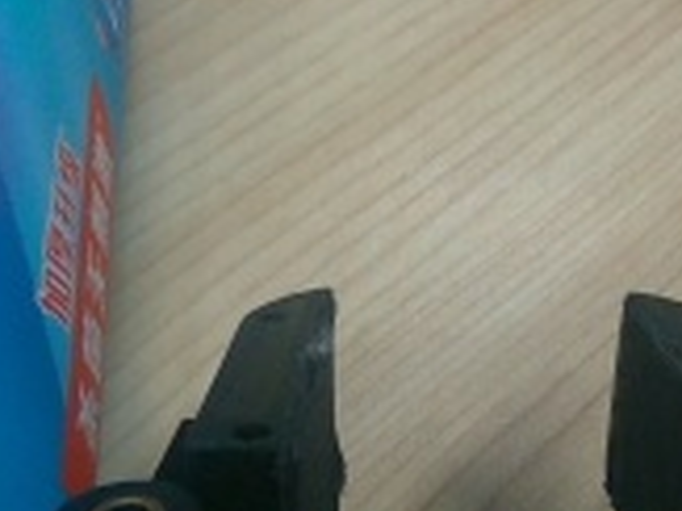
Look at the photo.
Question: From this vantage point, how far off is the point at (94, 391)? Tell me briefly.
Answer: Roughly 9.8 cm from the viewpoint.

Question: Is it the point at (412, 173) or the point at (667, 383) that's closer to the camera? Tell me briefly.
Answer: The point at (667, 383), it seems.

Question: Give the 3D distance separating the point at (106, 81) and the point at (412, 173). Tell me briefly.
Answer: Best guess: 5.1 cm.

